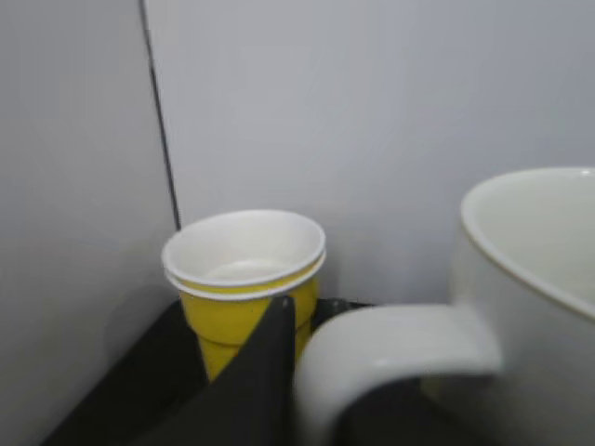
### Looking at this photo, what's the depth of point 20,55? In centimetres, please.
About 33.1 cm.

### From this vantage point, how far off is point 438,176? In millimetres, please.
About 431 mm.

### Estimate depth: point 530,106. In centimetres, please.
About 39.0 cm.

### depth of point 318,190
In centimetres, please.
About 47.4 cm.

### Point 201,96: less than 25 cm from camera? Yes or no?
No.

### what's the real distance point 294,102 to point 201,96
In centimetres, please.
About 10.3 cm.

